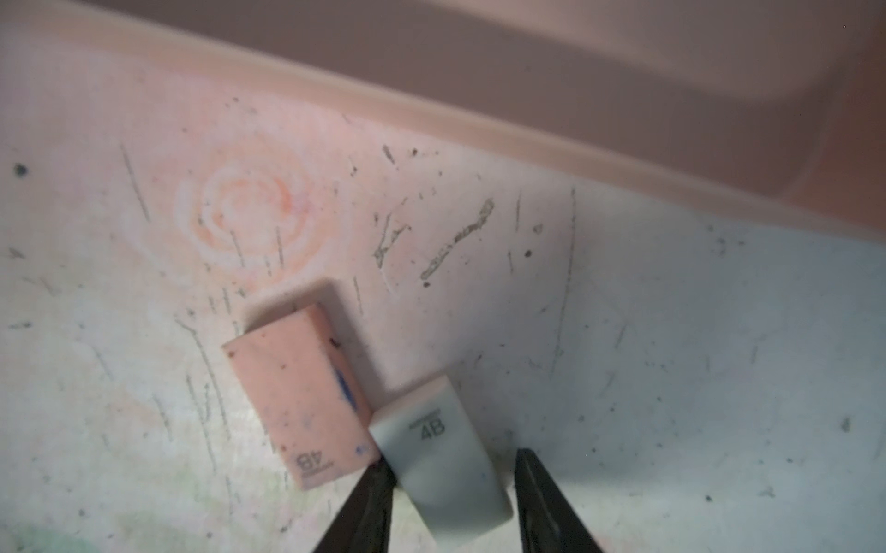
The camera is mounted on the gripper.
Query: How big is the speckled pink eraser at column 290, row 365 along its longest side? I need it in centimeters.
Result: It's 4.4 cm long.
Query: Estimate depth: the white eraser at column 422, row 432. I need it in centimeters.
Result: The depth is 8.7 cm.
Query: Work out how far the speckled pink eraser at column 290, row 365 is from the camera's viewpoint. I need it in centimeters.
Result: 8.2 cm, roughly.
